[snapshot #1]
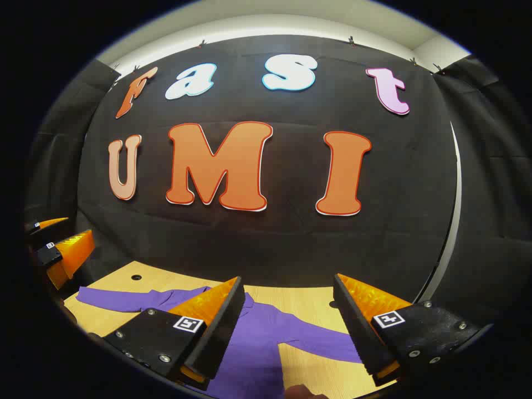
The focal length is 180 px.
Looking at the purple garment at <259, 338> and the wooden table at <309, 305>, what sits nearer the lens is the purple garment.
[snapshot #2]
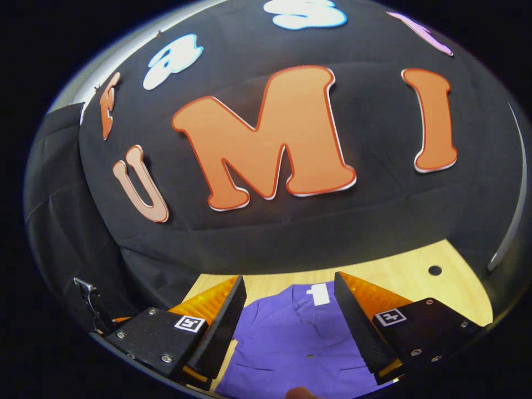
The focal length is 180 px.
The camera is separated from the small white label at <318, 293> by 47.3 centimeters.
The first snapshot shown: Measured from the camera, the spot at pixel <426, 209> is 49.4 centimeters away.
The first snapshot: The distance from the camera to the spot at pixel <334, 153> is 48.7 centimeters.
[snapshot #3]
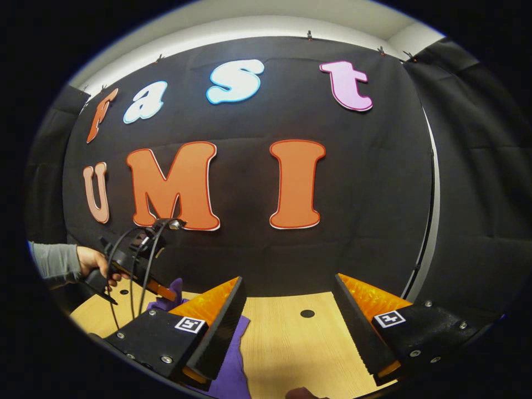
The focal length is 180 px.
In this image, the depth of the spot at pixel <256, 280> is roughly 61.3 centimeters.
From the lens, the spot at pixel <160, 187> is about 48.7 centimeters away.
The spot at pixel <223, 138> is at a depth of 47.5 centimeters.
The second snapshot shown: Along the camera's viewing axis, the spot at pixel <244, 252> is 55.3 centimeters out.
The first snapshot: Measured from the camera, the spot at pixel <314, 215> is 53.9 centimeters away.
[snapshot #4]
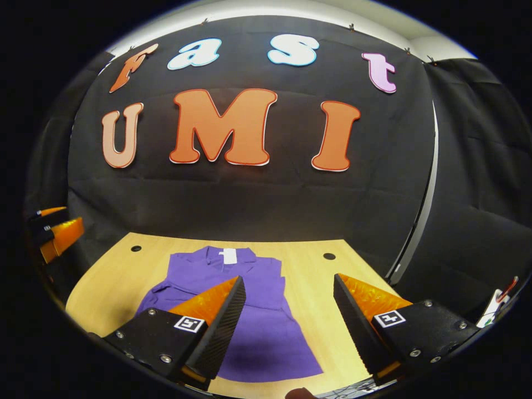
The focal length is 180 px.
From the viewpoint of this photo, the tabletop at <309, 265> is 60.6 centimeters away.
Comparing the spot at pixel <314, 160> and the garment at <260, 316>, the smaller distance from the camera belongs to the garment at <260, 316>.
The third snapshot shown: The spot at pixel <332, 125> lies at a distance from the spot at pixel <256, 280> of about 67.0 centimeters.
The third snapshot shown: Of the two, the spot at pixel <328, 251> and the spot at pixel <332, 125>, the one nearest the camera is the spot at pixel <332, 125>.
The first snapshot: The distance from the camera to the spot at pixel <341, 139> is 47.7 centimeters.
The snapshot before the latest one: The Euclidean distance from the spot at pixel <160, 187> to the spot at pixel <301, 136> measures 46.2 centimeters.
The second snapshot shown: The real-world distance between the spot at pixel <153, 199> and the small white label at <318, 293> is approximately 62.3 centimeters.
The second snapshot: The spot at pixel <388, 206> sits 36.8 centimeters from the camera.
